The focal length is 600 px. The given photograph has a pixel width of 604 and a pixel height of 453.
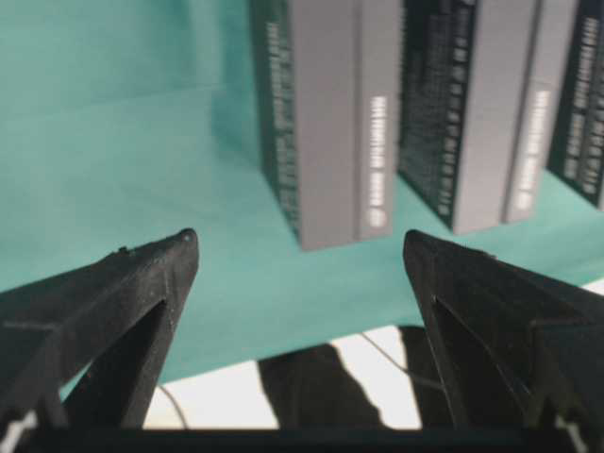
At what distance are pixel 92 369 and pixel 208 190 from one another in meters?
0.260

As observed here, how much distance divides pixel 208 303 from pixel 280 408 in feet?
0.449

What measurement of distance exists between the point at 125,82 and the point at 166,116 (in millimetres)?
31

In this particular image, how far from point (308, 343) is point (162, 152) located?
0.208m

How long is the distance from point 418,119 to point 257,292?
0.567 ft

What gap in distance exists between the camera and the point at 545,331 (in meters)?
0.090

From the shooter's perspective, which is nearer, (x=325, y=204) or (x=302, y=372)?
(x=325, y=204)

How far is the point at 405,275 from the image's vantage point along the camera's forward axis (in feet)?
1.592

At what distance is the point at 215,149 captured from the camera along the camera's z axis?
0.373m

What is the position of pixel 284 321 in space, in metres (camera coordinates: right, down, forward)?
(-0.006, 0.077, 0.468)

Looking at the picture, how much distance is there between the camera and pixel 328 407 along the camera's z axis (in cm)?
53.0

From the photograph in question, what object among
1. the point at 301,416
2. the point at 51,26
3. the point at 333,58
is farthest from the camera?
the point at 301,416

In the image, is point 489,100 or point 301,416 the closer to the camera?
point 489,100

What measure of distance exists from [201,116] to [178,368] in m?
0.203

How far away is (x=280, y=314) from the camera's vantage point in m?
0.464

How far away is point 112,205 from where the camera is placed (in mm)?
370

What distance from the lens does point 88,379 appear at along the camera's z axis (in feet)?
0.429

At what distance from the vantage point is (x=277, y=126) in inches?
12.36

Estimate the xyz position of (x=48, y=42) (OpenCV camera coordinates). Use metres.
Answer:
(-0.126, -0.092, 0.309)

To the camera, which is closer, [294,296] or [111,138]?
[111,138]

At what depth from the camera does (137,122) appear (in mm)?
347

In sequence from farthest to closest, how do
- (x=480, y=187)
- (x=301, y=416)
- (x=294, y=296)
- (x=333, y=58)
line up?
(x=301, y=416) → (x=294, y=296) → (x=480, y=187) → (x=333, y=58)

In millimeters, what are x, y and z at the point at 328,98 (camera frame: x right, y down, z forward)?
(17, -57, 279)
